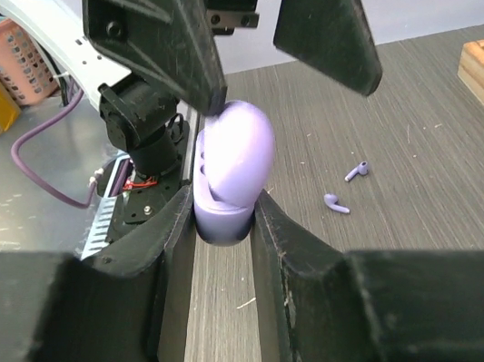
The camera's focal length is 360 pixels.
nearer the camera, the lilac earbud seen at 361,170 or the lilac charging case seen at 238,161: The lilac charging case.
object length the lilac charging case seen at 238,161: 4.9 cm.
